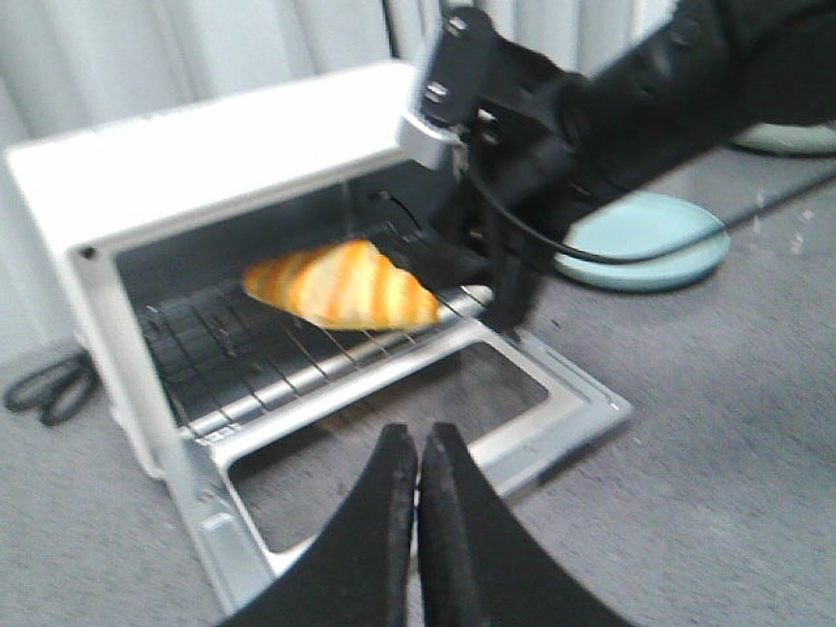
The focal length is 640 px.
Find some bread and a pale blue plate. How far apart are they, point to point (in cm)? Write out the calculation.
Bread: pixel (337, 286), depth ≈ 45.6 cm
Pale blue plate: pixel (643, 222), depth ≈ 73.4 cm
Difference across the image ≈ 32.1 cm
Depth difference = 73.4 - 45.6 = 27.8 cm
Distance = √(difference across the image² + depth difference²) = √(32.1² + 27.8²) = 42.5 cm
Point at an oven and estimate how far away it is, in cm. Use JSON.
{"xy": [254, 408], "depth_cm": 46.0}
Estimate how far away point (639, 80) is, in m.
0.27
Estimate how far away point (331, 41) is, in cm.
70.4
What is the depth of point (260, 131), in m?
0.47
